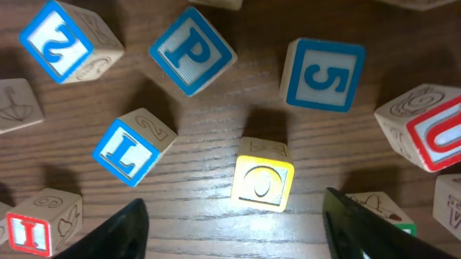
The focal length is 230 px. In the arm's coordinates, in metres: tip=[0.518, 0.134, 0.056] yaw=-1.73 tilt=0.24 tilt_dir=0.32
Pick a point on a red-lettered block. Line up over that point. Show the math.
Red-lettered block: pixel (418, 118)
Spot straight below the gripper: (234, 181)
Gap right in the image ≈ 0.084 m
Gap up in the image ≈ 0.037 m
Image right, in the arm's axes = (cos(yaw), sin(yaw)) = (cos(-1.73), sin(-1.73)) = (-0.159, -0.987)
Image up, in the arm's axes = (-sin(yaw), cos(yaw)) = (0.987, -0.159)
Move = gap right · image right + gap up · image up = 0.084 · (-0.159, -0.987) + 0.037 · (0.987, -0.159) = (0.023, -0.089) m
Goal = tip + move = (0.518, 0.134) + (0.023, -0.089) = (0.541, 0.045) m
Distance to move = √(0.023² + (-0.089)²) = 0.092 m
Lined up before the move (within 0.02 m)? 0.092 ≥ 0.02, so no
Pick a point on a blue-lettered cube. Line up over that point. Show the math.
Blue-lettered cube: pixel (192, 53)
Spot straight below the gripper: (234, 181)
Gap right in the image ≈ -0.020 m
Gap up in the image ≈ 0.066 m
Image right, in the arm's axes = (cos(yaw), sin(yaw)) = (cos(-1.73), sin(-1.73)) = (-0.159, -0.987)
Image up, in the arm's axes = (-sin(yaw), cos(yaw)) = (0.987, -0.159)
Move = gap right · image right + gap up · image up = -0.020 · (-0.159, -0.987) + 0.066 · (0.987, -0.159) = (0.068, 0.009) m
Goal = tip + move = (0.518, 0.134) + (0.068, 0.009) = (0.586, 0.143) m
Distance to move = √(0.068² + 0.009²) = 0.069 m
Lined up before the move (within 0.02 m)? 0.069 ≥ 0.02, so no
